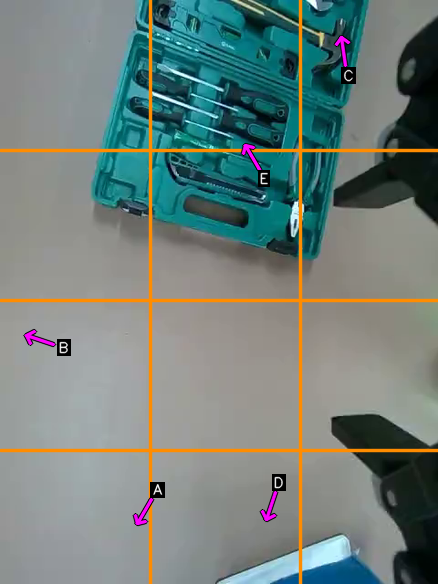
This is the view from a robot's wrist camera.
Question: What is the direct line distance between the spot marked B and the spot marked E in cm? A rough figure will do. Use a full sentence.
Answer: The 3D distance between the spot marked B and the spot marked E comes to 43 cm.

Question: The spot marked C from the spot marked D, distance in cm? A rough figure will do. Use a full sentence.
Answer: The estimated distance from the spot marked D to the spot marked C is 81 cm.

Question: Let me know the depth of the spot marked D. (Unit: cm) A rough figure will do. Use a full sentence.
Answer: Relative to the camera, the spot marked D sits at a depth of 58 cm.

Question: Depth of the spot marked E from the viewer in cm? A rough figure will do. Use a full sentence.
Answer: The spot marked E has a depth from the camera of 55 cm.

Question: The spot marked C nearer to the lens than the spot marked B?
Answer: No.

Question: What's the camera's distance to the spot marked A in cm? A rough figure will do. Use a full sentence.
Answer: The camera's distance to the spot marked A comes out to 53 cm.

